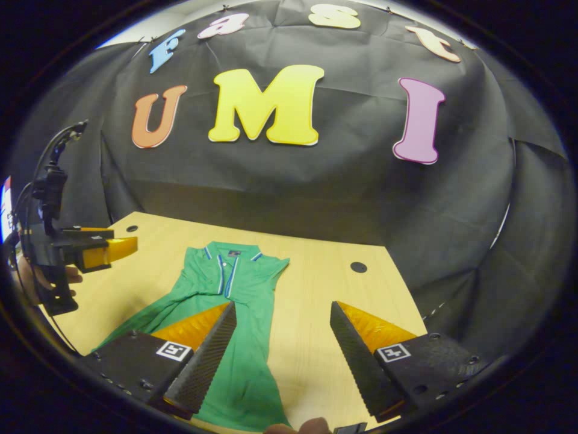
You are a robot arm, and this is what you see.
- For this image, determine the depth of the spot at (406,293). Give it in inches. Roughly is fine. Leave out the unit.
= 16
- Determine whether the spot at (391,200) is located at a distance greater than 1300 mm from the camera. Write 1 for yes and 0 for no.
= 0
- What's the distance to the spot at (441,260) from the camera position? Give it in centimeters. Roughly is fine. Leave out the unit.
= 53
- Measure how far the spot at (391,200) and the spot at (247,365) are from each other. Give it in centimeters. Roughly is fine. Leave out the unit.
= 61
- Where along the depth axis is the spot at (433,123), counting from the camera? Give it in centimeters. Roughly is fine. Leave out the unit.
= 38
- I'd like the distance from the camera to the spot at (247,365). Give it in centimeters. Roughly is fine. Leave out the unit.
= 23
